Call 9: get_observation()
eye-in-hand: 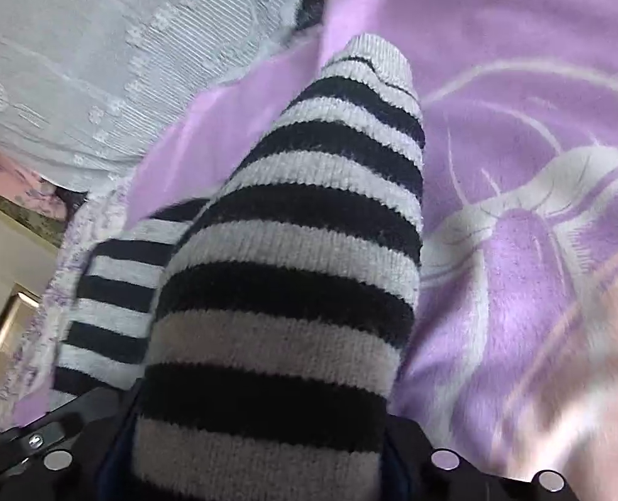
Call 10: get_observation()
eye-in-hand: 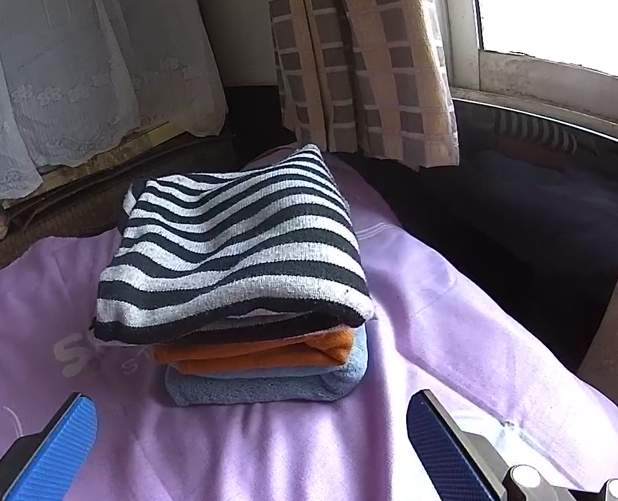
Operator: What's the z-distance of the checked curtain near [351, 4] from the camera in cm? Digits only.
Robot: 45.0
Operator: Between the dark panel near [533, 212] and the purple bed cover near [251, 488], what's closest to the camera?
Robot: purple bed cover
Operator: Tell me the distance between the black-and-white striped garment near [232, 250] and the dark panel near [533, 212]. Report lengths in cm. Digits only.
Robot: 60.3
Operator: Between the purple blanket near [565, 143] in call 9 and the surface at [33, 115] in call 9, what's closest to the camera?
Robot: purple blanket near [565, 143] in call 9
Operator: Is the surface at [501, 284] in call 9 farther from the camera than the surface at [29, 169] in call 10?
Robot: No
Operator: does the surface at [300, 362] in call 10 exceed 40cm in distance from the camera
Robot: No
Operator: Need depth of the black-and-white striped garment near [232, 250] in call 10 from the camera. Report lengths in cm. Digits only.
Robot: 27.7
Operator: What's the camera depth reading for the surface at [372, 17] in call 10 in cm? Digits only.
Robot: 44.9
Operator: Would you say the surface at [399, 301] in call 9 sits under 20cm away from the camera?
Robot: Yes
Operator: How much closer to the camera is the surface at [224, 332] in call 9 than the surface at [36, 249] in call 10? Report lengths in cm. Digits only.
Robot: 46.3
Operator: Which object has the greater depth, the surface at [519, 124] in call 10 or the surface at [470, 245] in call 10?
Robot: surface at [470, 245] in call 10
